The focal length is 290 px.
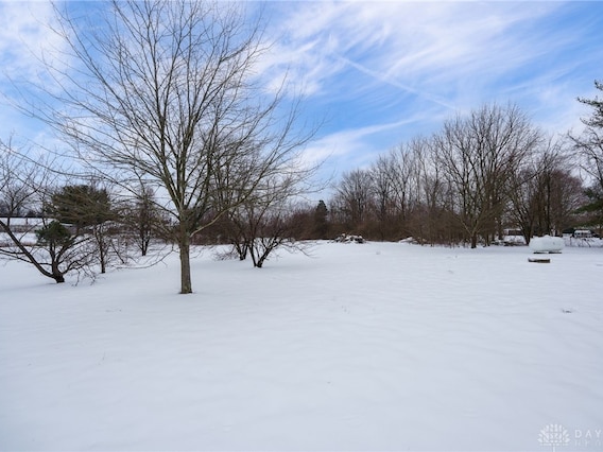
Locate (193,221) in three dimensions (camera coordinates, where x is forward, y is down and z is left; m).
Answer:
(6.76, -0.11, 2.40)

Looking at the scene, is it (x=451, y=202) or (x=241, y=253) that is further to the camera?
(x=451, y=202)

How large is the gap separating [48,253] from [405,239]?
28172mm

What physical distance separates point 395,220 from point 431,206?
1064 cm

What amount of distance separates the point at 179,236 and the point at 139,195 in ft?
3.72

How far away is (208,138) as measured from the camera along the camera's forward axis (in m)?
6.40

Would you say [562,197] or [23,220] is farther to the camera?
[562,197]

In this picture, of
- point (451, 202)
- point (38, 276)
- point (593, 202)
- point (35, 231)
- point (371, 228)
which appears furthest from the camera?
point (371, 228)

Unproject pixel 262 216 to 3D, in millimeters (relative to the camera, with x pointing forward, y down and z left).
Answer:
(12808, -389, 1634)

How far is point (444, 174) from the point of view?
22.8 metres

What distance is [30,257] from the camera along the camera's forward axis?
1020 centimetres

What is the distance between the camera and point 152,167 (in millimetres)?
6218

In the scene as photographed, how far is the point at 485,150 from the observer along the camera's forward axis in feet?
63.2

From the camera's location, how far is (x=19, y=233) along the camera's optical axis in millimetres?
11607

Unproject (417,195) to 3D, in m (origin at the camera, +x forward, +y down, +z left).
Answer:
(31.55, -3.31, -12.78)

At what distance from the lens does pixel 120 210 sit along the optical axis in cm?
614

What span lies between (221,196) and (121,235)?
6.76 meters

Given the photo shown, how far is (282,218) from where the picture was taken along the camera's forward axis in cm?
1282

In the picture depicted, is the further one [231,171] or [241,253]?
[241,253]

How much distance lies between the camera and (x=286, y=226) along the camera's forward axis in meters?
12.7

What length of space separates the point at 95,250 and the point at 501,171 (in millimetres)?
22526

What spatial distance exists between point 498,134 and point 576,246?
29.4 feet

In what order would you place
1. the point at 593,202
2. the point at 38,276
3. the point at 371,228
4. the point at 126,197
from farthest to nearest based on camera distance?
the point at 371,228
the point at 593,202
the point at 38,276
the point at 126,197
